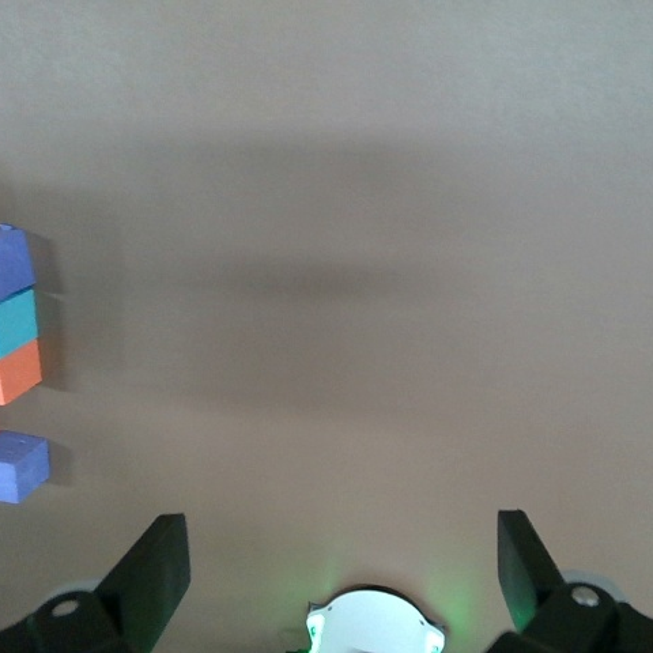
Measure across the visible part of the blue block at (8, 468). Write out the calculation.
Actual size ≈ 8.5 cm
Edges: (8, 431), (8, 501)
Size in pixels = 501 - 431 = 70 px
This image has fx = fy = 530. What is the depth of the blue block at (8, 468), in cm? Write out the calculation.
Depth = focal length · actual size / size in pixels = 530 · 8.5 / 70 = 64.4 cm
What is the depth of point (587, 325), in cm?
51.5
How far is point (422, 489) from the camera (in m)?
0.62
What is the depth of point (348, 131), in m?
0.47
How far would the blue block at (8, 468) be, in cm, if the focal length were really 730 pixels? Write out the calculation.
Depth = focal length · actual size / size in pixels = 730 · 8.5 / 70 = 88.6 cm
